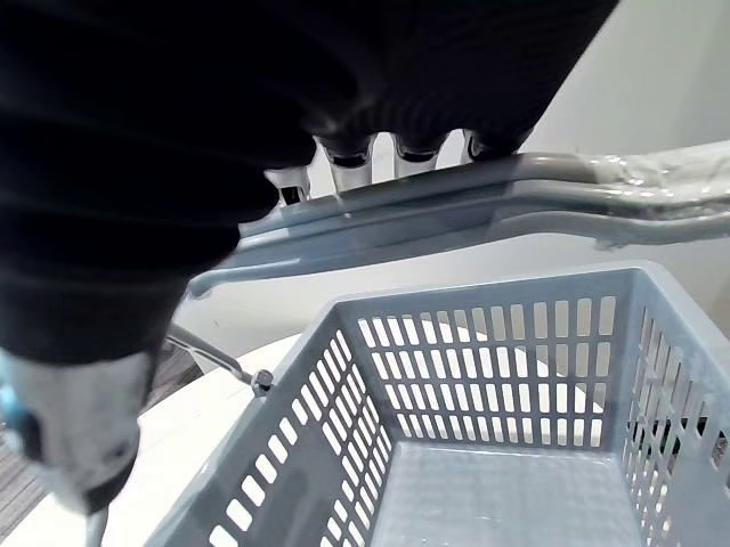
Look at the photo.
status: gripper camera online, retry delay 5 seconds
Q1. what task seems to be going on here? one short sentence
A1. it's hard to be sure, but the robot may be about to put something in or take something out of the grey basket.

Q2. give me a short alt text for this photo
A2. wrist camera view over an empty grey plastic container

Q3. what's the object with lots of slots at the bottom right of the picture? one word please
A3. basket

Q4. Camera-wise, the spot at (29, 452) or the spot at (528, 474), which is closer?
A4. the spot at (29, 452)

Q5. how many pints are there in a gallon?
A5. there are 8 pints in a gallon.

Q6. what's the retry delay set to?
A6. 5 seconds

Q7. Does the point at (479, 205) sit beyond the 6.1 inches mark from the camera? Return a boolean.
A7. false

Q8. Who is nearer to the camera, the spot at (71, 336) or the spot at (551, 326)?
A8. the spot at (71, 336)

